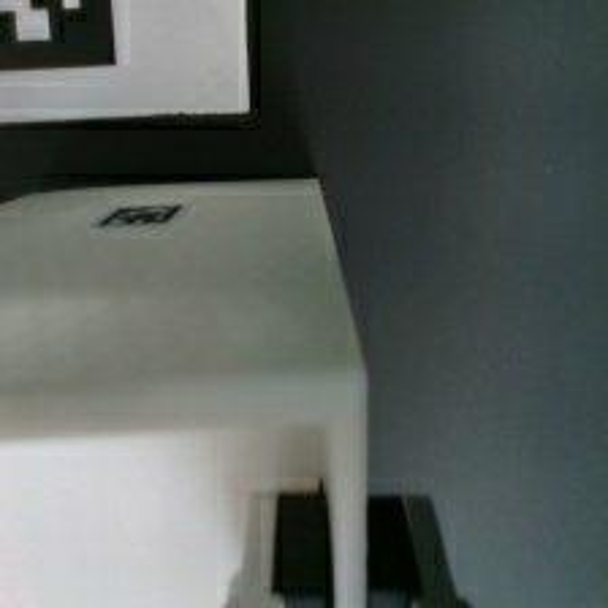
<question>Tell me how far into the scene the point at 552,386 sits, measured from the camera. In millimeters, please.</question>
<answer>193 mm</answer>
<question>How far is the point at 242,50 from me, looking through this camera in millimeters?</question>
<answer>166 mm</answer>
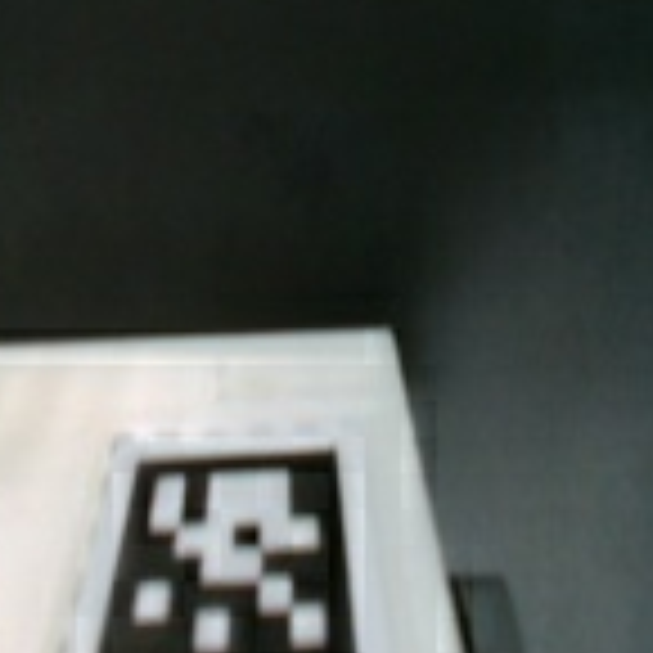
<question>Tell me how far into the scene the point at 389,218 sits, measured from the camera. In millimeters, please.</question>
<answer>97 mm</answer>
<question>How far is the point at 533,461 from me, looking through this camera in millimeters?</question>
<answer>105 mm</answer>
